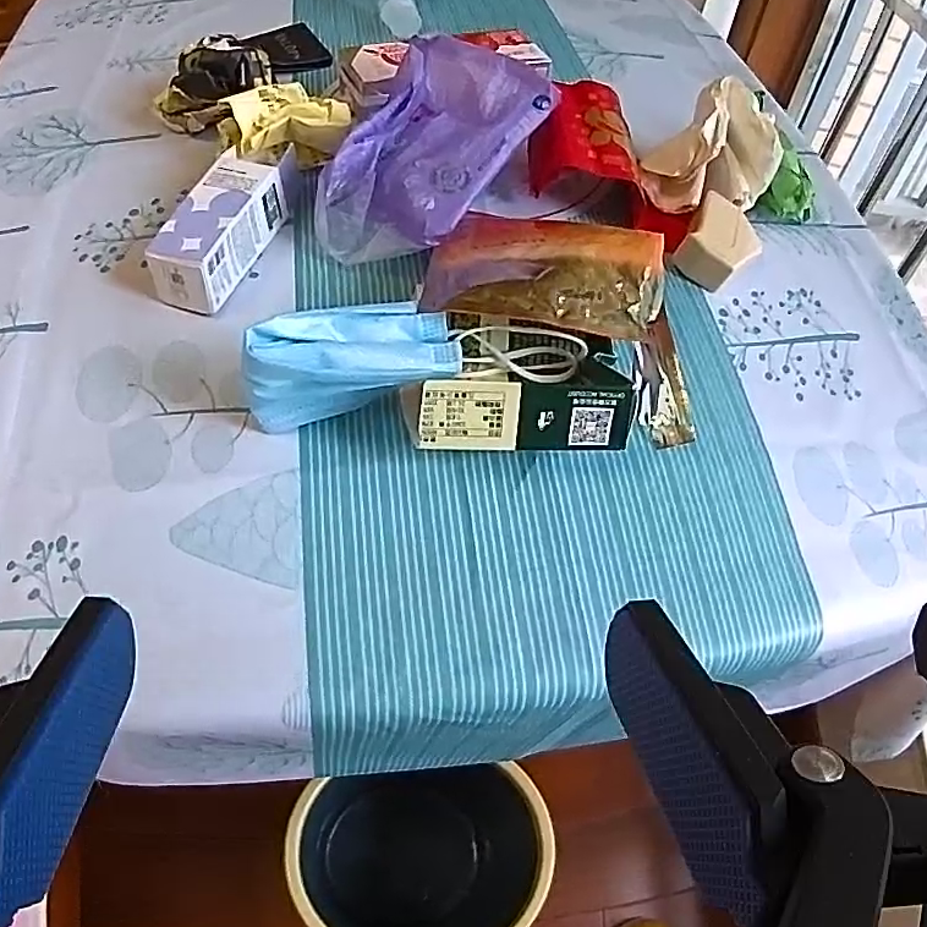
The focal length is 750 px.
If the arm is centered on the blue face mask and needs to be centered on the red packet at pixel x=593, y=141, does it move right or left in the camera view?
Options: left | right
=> right
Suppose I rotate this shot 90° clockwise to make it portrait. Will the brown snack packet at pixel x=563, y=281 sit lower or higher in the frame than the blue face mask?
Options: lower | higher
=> lower
